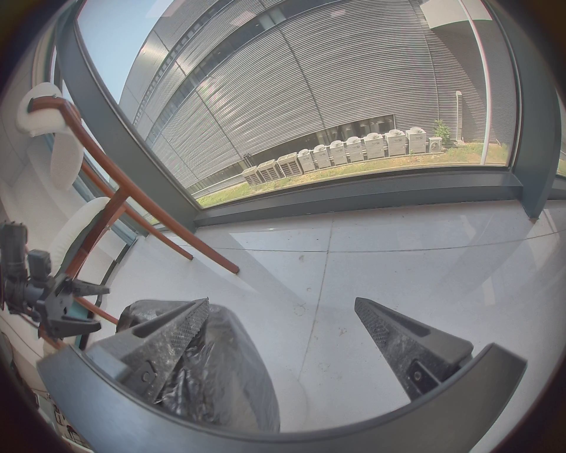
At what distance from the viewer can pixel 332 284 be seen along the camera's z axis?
1.050ft

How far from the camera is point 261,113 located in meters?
0.379

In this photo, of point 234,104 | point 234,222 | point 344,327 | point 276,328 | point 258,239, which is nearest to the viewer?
point 344,327

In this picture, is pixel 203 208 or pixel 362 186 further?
pixel 203 208

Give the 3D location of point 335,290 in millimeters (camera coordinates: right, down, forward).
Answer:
(117, 138, 309)

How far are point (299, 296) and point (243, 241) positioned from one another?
310mm

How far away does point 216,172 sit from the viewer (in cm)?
61.5

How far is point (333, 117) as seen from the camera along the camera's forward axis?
33.2 cm

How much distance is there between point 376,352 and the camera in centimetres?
19.4

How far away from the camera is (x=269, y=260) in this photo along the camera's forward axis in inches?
17.73

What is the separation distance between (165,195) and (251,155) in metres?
0.561

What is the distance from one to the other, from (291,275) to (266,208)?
10.37 inches

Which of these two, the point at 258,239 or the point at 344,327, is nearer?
the point at 344,327

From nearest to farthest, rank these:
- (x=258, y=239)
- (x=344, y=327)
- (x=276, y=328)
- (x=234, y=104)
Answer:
(x=344, y=327) < (x=276, y=328) < (x=234, y=104) < (x=258, y=239)

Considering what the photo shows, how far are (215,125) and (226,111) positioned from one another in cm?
7.1

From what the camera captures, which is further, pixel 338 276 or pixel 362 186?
pixel 362 186

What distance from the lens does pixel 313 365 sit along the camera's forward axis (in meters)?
0.226

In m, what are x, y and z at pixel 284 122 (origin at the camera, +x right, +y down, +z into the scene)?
(0.009, -0.294, 0.383)

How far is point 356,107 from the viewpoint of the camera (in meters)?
0.292

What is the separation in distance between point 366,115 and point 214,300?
0.679 m

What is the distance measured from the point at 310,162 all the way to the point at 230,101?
313 mm

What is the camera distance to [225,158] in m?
0.544

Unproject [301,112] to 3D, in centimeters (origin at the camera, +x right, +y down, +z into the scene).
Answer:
(5.3, -30.4, 34.8)
